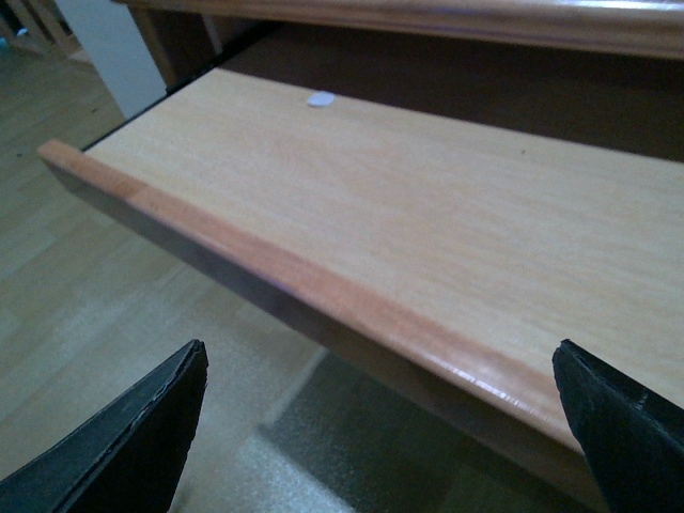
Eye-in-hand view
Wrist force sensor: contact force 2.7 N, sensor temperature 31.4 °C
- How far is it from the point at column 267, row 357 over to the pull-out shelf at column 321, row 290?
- Around 77.7 centimeters.
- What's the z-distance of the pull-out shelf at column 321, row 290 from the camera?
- Around 19.2 centimeters.
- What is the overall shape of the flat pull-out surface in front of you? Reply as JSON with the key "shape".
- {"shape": "rectangular"}
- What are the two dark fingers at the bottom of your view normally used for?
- They are used for gripping and holding objects.
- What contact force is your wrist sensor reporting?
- 2.7 N
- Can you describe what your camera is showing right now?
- A pale wooden pull-out tray with a reddish-brown front edge extends from under a wooden desk or cabinet above a light wood-look floor, with two dark gripper fingers at the bottom of the view.
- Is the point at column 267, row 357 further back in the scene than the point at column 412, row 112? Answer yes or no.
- Yes.
